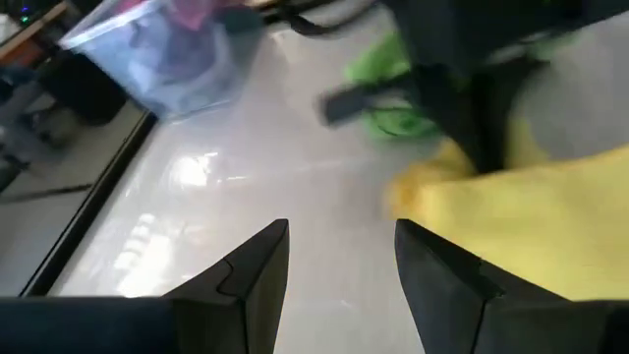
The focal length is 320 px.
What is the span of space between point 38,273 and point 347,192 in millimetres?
347

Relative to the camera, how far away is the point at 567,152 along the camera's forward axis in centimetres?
22.2

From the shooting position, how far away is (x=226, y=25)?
1.407 feet

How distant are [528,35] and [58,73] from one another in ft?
10.992

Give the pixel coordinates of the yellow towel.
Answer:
[531, 217]

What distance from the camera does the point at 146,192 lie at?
1.268 feet

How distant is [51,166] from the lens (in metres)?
2.756

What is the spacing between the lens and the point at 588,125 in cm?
22.9

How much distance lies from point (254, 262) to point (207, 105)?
16.62 inches

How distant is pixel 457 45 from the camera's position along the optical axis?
139mm

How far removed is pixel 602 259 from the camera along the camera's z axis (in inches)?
5.90

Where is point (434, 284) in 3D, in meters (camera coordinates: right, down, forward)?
(0.029, 0.026, 0.078)

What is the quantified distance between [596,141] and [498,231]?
0.113m

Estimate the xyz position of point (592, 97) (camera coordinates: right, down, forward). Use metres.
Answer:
(0.212, -0.063, 0.243)

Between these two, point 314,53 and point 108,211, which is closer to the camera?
point 108,211

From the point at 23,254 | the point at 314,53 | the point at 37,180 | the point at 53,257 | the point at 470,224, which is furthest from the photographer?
the point at 37,180

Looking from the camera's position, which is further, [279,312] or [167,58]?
[167,58]

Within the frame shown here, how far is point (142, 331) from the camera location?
3.5 centimetres
